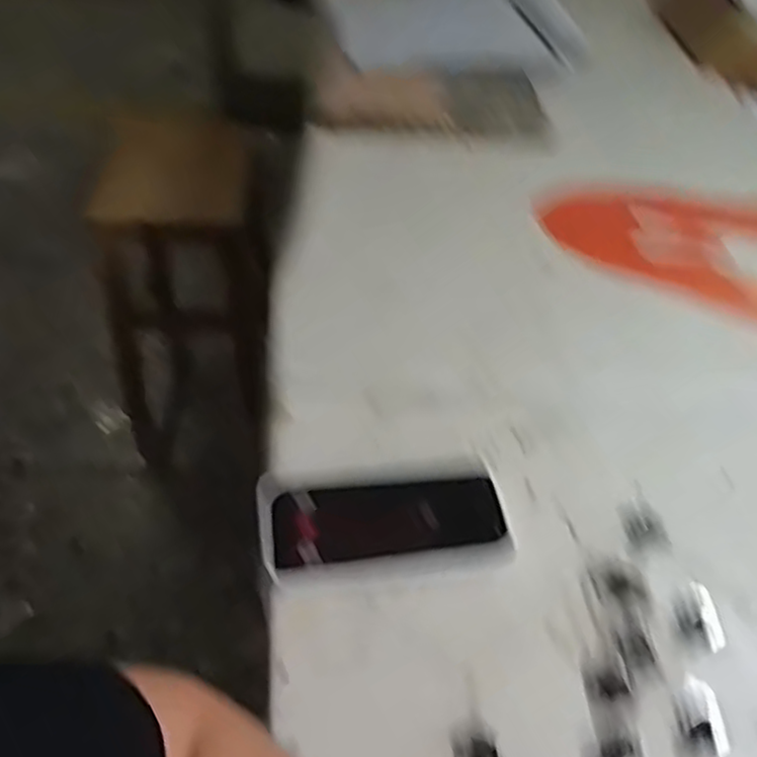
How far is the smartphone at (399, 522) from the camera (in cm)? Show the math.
Edges: (258, 531), (501, 504)
True size across the view ≈ 16.5 cm
Apparent size = √((501 − 258)² + (531 − 504)²) = 244 px
Focal length ≈ 750 px
Depth = focal length × true size / apparent size = 750 × 16.5 / 244 = 50.7 cm
